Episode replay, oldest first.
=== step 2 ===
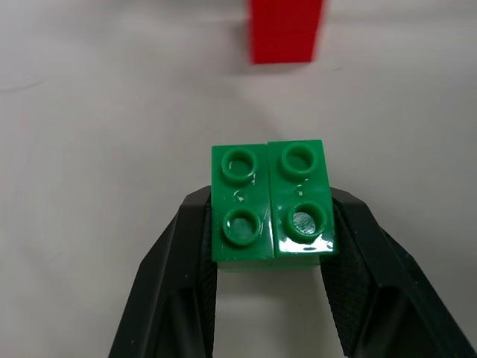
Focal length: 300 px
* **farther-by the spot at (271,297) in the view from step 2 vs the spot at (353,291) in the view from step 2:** 23 mm
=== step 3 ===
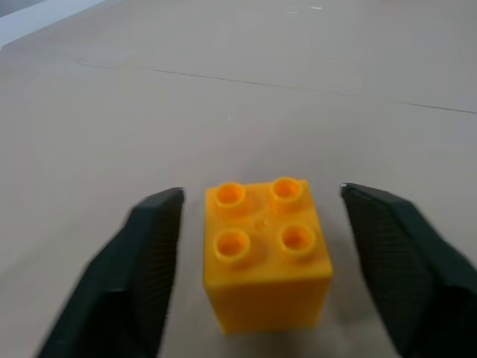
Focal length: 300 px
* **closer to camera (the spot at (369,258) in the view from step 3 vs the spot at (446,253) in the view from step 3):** the spot at (446,253) in the view from step 3
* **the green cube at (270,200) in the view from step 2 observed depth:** 78 mm
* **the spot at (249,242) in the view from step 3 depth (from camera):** 74 mm
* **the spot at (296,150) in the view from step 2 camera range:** 84 mm
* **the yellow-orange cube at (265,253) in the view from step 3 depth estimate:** 76 mm
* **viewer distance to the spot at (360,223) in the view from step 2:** 71 mm
